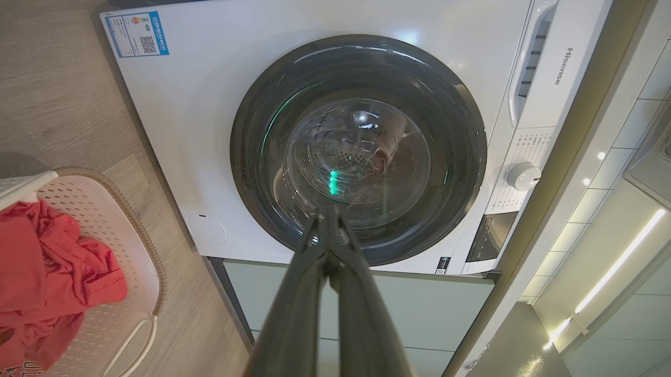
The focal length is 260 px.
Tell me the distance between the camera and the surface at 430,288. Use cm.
72.3 centimetres

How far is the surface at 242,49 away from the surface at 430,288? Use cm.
74.1 centimetres

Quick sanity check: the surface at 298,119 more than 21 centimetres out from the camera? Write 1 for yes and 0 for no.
1

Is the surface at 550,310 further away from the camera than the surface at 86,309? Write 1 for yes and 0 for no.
1

